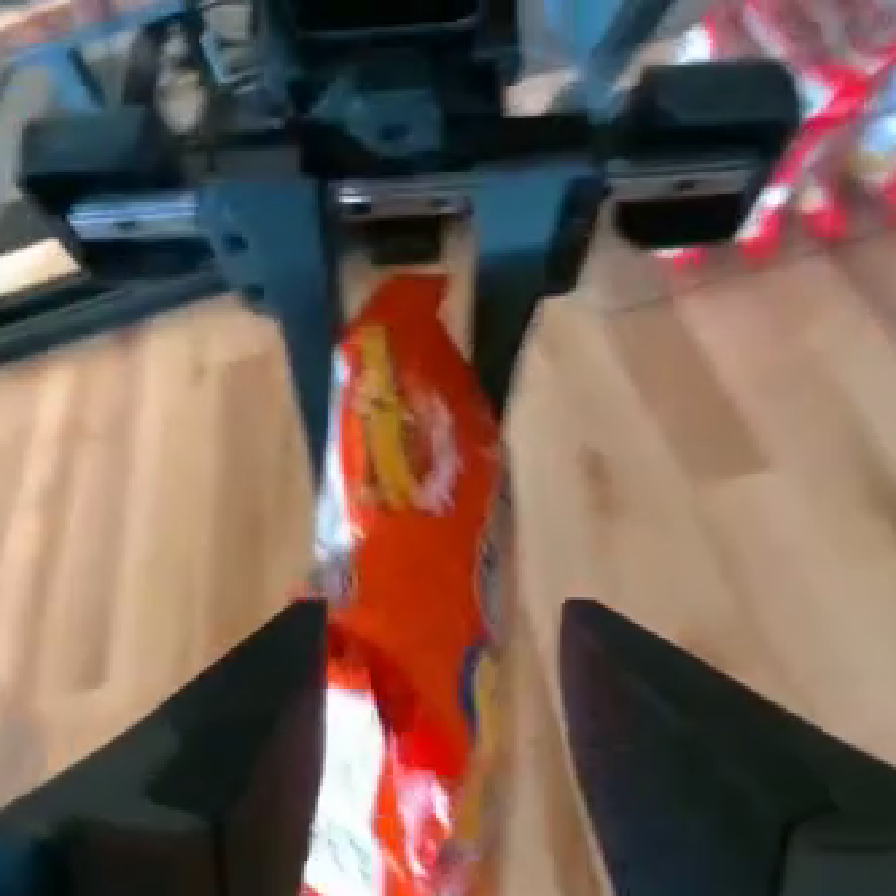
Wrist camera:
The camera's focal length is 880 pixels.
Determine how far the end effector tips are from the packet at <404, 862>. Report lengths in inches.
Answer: 1.5
